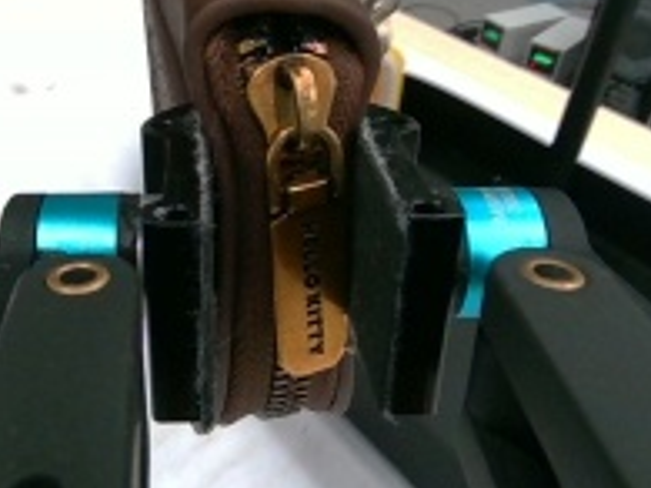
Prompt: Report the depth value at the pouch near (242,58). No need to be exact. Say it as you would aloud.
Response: ninety-eight millimetres

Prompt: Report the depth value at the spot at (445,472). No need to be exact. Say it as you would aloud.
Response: two hundred fourteen millimetres

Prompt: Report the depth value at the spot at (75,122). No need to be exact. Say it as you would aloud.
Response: three hundred sixty-eight millimetres

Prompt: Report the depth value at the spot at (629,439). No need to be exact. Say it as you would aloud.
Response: fifty-eight millimetres

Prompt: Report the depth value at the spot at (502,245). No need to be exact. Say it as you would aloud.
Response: ninety millimetres

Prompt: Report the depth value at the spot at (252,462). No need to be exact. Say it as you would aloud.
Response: two hundred thirty-one millimetres

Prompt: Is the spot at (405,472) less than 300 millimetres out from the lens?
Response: yes

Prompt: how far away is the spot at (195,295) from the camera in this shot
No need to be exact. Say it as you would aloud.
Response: eighty-six millimetres

